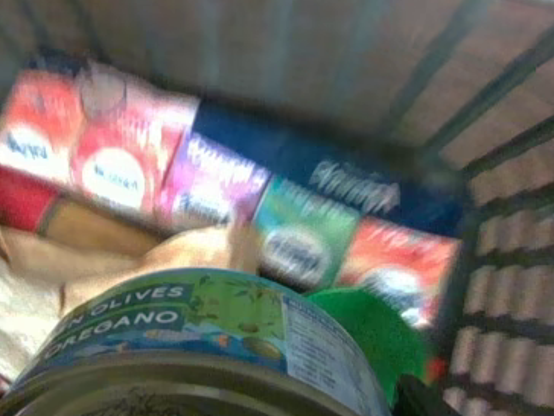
[request] How far away does the spot at pixel <187, 209> sit from the point where this was shot? In m, please.
[reply] 0.275 m
[request] depth from camera for the spot at pixel <461, 287>
In m, please.
[reply] 0.300 m
[request] For this image, is the spot at pixel <496, 250> less than 0.53 m away from the camera?
[reply] yes
[request] Distance of the spot at pixel <19, 188> from camera < 0.4 m?
[reply] yes
